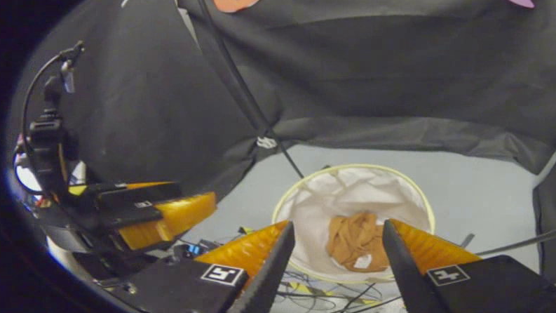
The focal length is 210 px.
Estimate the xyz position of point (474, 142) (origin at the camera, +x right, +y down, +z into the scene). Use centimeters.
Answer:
(81.2, -7.7, 60.4)

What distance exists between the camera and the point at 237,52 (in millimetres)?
756

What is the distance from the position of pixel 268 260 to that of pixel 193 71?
90.7 cm

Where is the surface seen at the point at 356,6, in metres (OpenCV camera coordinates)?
(0.211, -0.597, 0.508)

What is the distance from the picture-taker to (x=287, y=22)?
65.0 centimetres

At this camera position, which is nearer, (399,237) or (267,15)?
(399,237)

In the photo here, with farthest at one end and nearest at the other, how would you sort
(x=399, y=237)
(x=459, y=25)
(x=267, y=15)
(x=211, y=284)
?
(x=267, y=15)
(x=459, y=25)
(x=399, y=237)
(x=211, y=284)

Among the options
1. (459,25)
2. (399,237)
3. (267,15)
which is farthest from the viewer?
(267,15)

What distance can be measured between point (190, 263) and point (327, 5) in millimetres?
830

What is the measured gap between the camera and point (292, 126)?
3.646 ft

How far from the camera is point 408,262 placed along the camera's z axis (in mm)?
80

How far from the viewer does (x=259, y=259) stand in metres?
0.10

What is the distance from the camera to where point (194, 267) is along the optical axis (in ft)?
0.27

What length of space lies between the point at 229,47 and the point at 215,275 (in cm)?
86.3

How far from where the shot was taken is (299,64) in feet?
2.73

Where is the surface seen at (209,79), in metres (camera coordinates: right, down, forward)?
(-0.329, -0.374, 0.838)

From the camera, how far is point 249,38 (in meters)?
0.70

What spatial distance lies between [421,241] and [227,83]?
3.125 feet

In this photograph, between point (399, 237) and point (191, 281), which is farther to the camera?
point (399, 237)

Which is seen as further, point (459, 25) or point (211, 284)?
point (459, 25)

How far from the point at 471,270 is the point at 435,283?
20 millimetres

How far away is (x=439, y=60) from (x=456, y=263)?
2.659 ft

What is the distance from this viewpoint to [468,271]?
0.151ft
